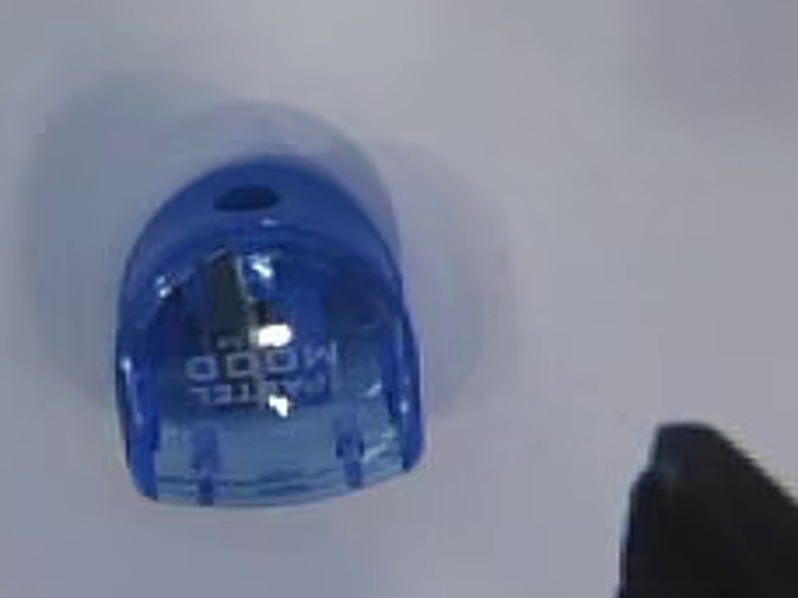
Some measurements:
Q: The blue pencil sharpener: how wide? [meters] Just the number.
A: 0.034
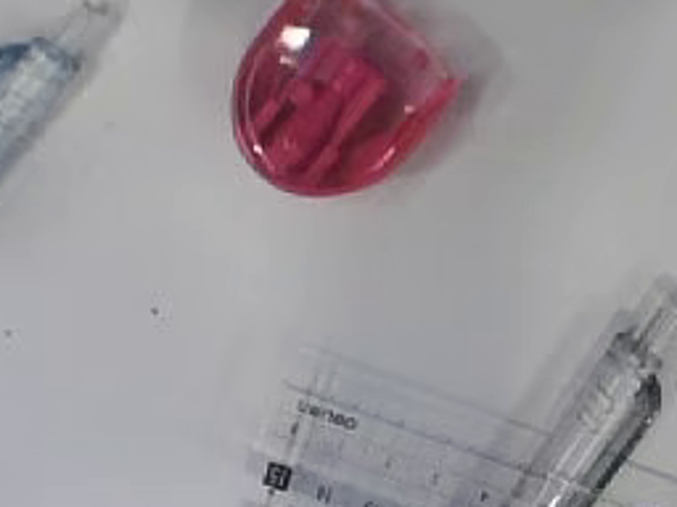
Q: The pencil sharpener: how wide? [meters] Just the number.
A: 0.037
